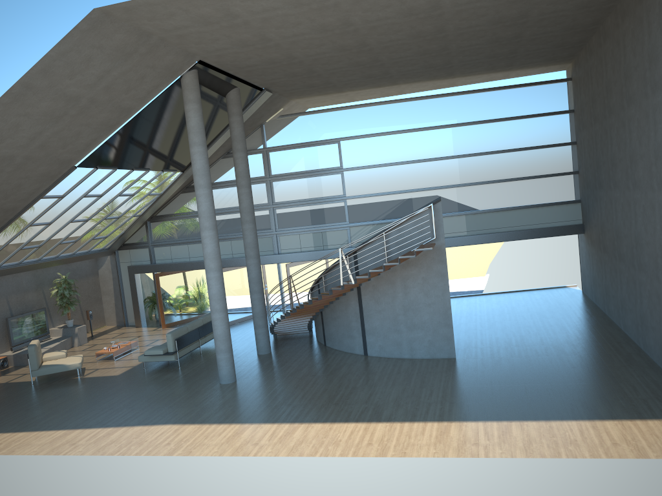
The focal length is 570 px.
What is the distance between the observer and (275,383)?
12.4 m

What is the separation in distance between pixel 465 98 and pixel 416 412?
11.1 m

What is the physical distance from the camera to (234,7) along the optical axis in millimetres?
9381

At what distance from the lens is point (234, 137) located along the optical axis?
14645 millimetres

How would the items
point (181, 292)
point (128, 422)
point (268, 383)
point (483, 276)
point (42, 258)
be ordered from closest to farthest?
point (128, 422), point (268, 383), point (42, 258), point (181, 292), point (483, 276)

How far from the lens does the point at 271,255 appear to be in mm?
18709

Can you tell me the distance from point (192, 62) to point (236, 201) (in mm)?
7416

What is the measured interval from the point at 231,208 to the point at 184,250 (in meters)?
2.39

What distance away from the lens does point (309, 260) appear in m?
18.4

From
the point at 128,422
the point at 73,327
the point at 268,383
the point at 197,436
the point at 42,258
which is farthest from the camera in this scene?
the point at 73,327

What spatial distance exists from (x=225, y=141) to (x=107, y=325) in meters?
9.19

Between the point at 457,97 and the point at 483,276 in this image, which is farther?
the point at 483,276

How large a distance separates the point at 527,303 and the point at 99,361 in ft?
42.3

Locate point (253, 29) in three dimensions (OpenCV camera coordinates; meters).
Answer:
(-1.44, -4.05, 10.62)

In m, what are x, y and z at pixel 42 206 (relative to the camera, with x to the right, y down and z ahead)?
(-7.07, -1.01, 14.05)

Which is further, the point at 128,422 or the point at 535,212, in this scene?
the point at 535,212

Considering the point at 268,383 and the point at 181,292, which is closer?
the point at 268,383

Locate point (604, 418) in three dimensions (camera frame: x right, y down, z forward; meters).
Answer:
(4.24, 2.64, 8.90)

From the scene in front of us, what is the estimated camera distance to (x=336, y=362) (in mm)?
13582

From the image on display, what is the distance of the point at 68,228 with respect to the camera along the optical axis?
16.4 m

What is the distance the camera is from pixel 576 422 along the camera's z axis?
887 centimetres

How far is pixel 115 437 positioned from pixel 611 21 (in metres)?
13.0

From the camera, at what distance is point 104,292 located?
21856 mm
